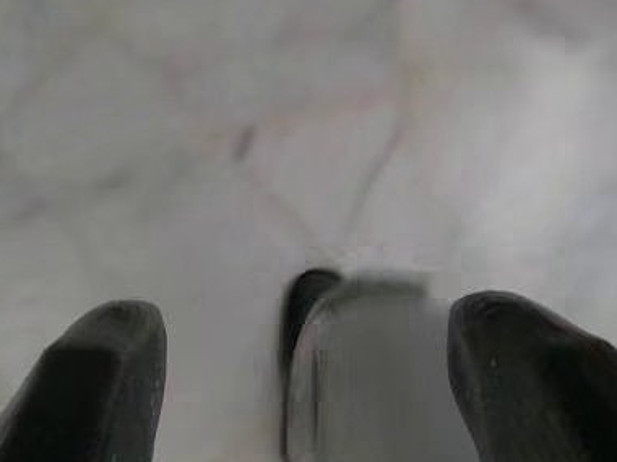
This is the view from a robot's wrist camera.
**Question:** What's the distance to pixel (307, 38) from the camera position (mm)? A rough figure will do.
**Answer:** 654 mm.

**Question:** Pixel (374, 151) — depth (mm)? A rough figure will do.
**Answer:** 655 mm.

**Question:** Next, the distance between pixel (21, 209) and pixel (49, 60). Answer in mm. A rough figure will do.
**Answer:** 148 mm.

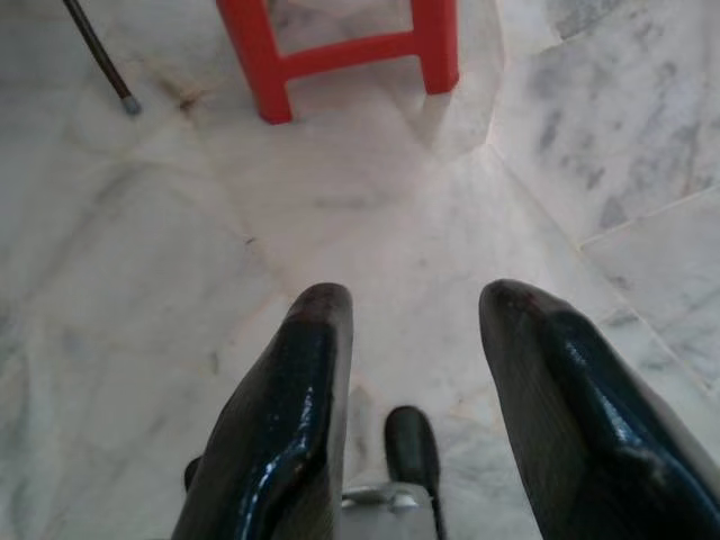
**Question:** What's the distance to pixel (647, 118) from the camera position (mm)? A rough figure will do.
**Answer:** 719 mm.

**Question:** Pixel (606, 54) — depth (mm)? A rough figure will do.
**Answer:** 749 mm.

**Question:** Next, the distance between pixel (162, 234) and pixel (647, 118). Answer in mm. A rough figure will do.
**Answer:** 838 mm.

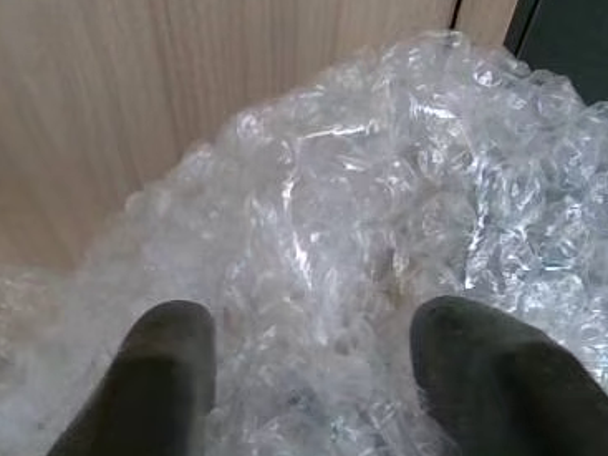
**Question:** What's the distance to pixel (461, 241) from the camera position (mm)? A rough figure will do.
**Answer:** 125 mm.

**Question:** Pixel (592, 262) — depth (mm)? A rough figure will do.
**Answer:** 129 mm.

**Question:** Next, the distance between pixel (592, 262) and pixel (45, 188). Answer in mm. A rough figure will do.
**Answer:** 318 mm.

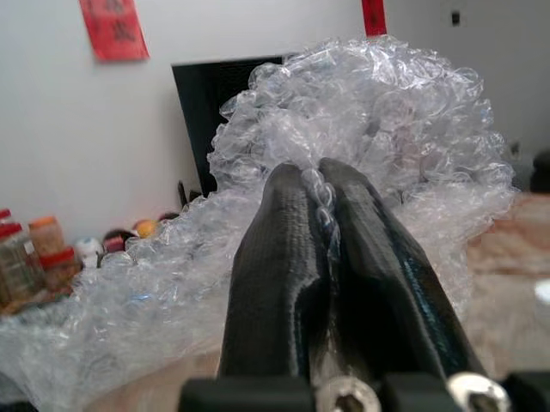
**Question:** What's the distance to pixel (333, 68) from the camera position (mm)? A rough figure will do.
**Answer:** 117 mm.

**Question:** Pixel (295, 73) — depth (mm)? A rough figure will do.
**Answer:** 121 mm.

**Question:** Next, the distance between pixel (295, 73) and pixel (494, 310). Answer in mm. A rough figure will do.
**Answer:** 481 mm.

